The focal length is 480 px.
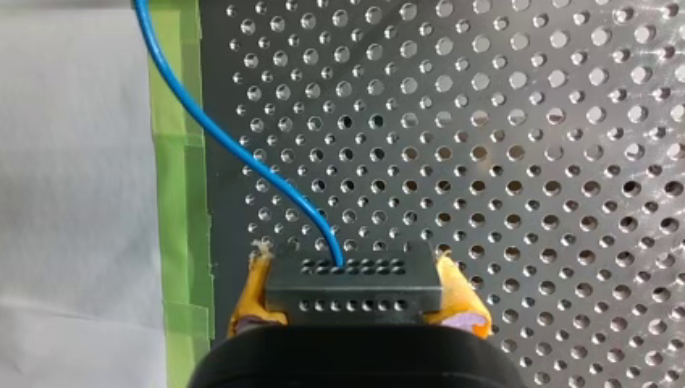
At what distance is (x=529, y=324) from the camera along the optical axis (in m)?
0.299

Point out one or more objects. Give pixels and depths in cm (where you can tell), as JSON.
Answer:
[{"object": "perforated table", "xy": [525, 160], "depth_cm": 27.7}, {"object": "blue cable", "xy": [330, 240]}, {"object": "white sheet", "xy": [71, 202], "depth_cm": 38.8}, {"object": "green tape", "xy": [178, 202], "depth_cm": 34.9}, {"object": "black connector", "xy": [354, 285], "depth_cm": 12.1}]

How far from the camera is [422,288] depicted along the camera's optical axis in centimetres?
12.0

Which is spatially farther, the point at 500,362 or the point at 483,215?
the point at 483,215

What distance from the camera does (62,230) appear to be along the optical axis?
0.400 meters

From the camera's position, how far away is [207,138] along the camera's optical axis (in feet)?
1.084

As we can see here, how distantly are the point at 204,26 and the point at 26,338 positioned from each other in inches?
13.47

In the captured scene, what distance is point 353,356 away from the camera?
3.39 inches

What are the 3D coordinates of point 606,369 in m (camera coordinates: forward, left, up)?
(0.293, -0.157, -0.097)

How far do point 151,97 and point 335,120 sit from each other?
13.4 cm

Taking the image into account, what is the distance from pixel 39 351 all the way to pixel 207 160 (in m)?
0.271

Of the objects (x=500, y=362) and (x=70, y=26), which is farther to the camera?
(x=70, y=26)

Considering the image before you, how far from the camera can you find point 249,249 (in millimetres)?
342

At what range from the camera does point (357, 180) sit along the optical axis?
12.12 inches

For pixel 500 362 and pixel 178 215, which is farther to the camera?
pixel 178 215

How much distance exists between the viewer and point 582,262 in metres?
0.284

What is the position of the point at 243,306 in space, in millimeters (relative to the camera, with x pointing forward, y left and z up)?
(124, 26, -25)

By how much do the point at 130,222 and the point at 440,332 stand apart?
0.333 metres
